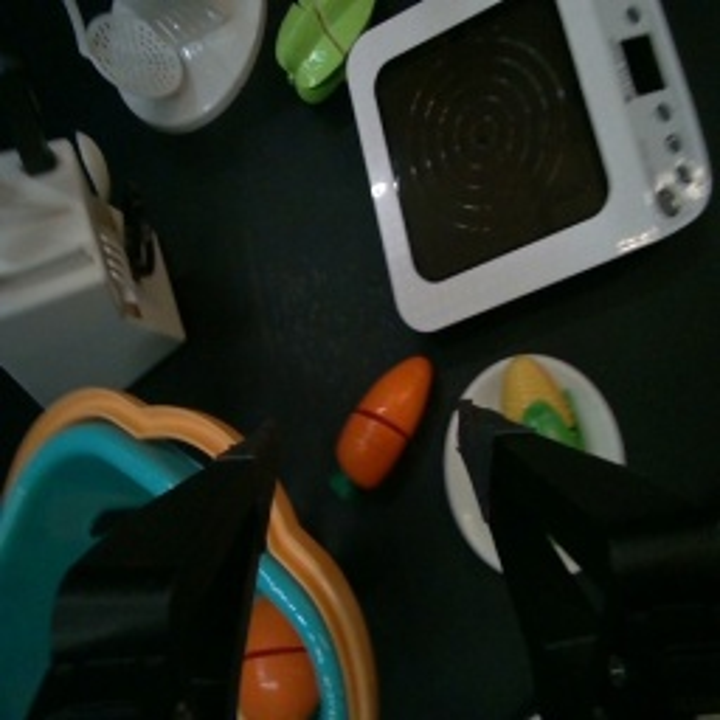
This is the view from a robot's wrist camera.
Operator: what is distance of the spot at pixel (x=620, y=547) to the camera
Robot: 7.2 cm.
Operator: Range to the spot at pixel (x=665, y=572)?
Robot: 7.2 cm.
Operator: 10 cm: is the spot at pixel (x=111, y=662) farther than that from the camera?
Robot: No.
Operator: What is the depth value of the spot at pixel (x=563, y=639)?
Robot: 10.1 cm.
